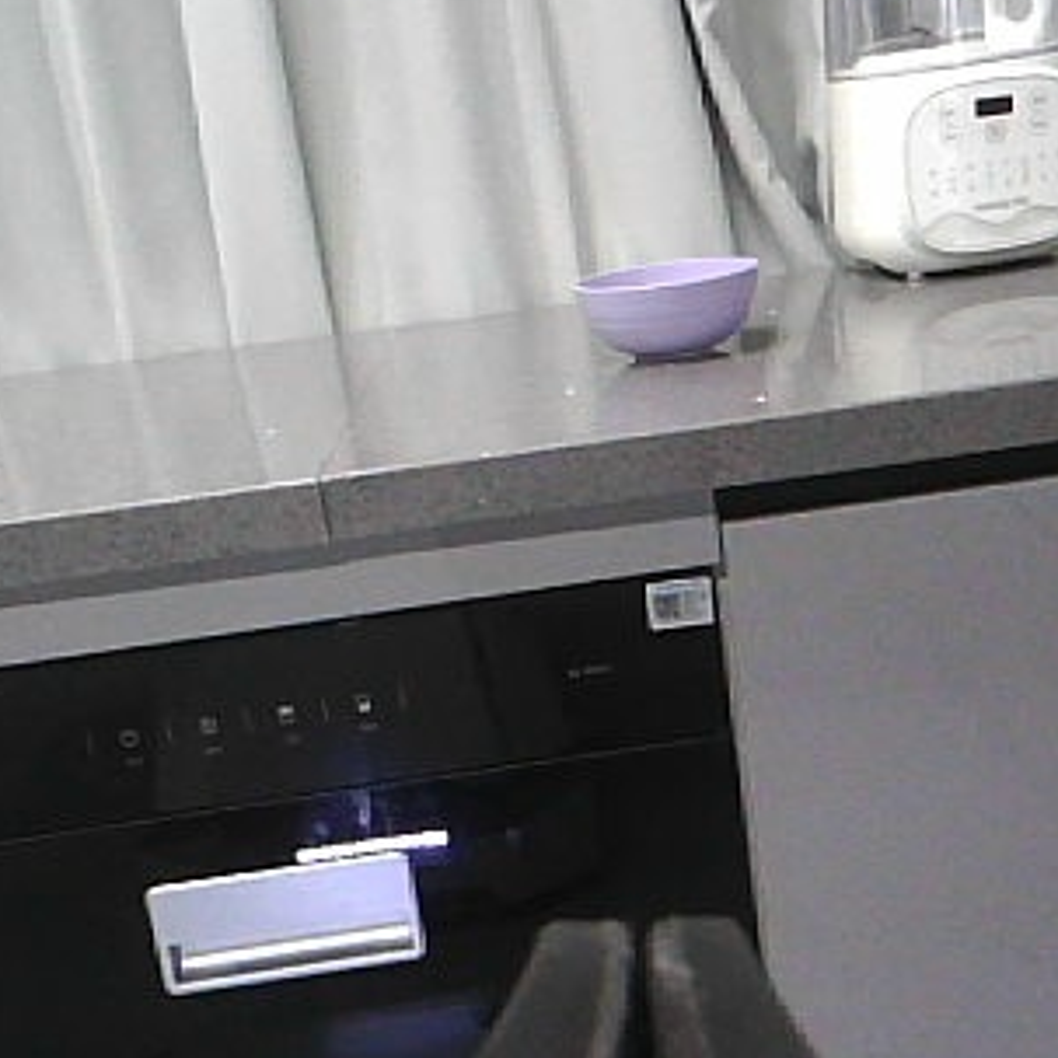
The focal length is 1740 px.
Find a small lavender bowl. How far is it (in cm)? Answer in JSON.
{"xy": [665, 312], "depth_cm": 119.3}
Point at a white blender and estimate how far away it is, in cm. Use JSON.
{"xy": [951, 57], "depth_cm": 140.8}
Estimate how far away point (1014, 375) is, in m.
1.032
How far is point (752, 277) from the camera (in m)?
1.222
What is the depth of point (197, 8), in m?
1.526
